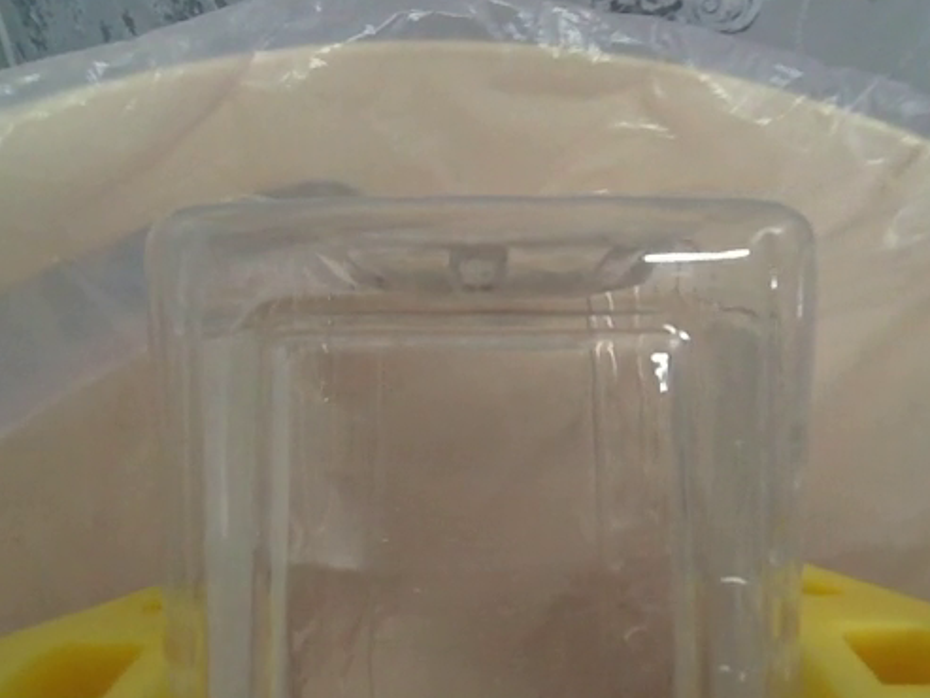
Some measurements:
Prompt: What is the separation between the fingertips and the open bin near (46, 202) in cm?
Response: 8.1cm

